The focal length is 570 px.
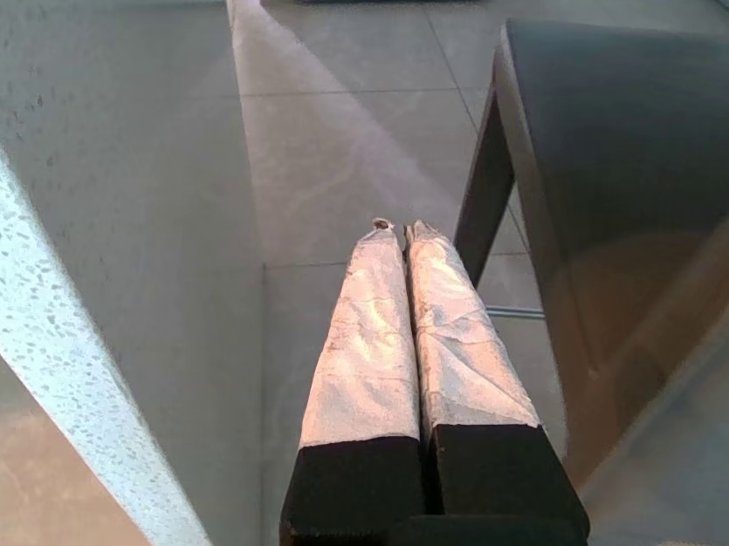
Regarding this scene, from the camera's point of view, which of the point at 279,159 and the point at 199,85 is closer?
the point at 199,85

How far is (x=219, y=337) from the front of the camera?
1.637ft

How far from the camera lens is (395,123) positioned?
4.546 ft

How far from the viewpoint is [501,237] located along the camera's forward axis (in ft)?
3.726

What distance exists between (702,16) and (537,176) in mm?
1939

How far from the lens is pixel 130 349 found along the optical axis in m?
0.247

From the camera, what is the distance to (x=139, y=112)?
0.280 meters

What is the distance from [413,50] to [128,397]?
156.8 cm

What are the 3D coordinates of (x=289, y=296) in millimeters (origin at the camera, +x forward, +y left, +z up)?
(1013, 133, -42)

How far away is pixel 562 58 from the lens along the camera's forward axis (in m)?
0.414

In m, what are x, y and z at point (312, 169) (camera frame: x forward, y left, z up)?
(1.256, 0.114, 0.229)

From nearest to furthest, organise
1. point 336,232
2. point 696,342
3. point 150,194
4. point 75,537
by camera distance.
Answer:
point 696,342, point 150,194, point 75,537, point 336,232

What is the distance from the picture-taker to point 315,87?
1481 millimetres

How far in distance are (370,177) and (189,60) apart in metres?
0.831

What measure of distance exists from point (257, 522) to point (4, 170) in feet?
2.112

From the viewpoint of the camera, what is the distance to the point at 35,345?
0.677 feet

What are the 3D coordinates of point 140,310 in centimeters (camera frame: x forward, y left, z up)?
(26.9, 10.7, -1.8)

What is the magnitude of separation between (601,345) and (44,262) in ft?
0.705

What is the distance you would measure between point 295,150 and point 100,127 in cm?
110.1

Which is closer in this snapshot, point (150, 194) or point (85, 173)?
point (85, 173)

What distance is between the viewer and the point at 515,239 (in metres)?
1.136

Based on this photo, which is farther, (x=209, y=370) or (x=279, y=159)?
(x=279, y=159)

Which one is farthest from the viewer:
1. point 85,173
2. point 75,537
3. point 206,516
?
point 75,537
